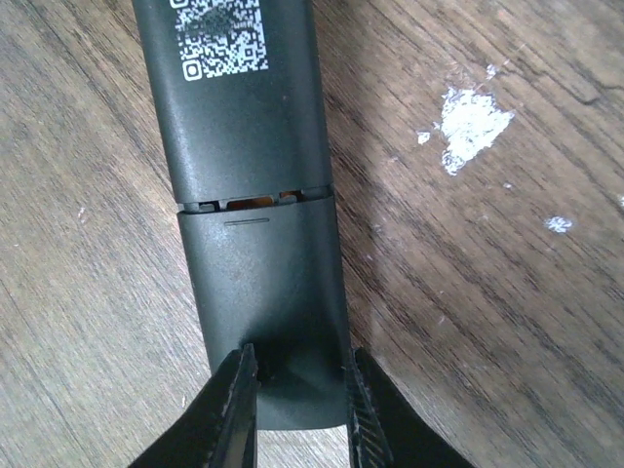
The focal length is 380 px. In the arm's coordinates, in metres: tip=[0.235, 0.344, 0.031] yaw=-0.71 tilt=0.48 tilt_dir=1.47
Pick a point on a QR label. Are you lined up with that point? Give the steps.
QR label: at (219, 33)
Spot straight below the gripper: (316, 371)
Error right in the picture ≈ -0.016 m
Error up in the picture ≈ 0.077 m
Picture right, in the arm's axes = (cos(yaw), sin(yaw)) = (cos(-0.71), sin(-0.71)) = (0.758, -0.652)
Picture up, in the arm's axes = (-sin(yaw), cos(yaw)) = (0.652, 0.758)
Move = error right · picture right + error up · picture up = -0.016 · (0.758, -0.652) + 0.077 · (0.652, 0.758) = (0.038, 0.069) m
Target = tip + move = (0.235, 0.344) + (0.038, 0.069) = (0.273, 0.413) m
Length of the move = √(0.038² + 0.069²) = 0.079 m
Lined up (within 0.02 m)? 0.079 ≥ 0.02, so no
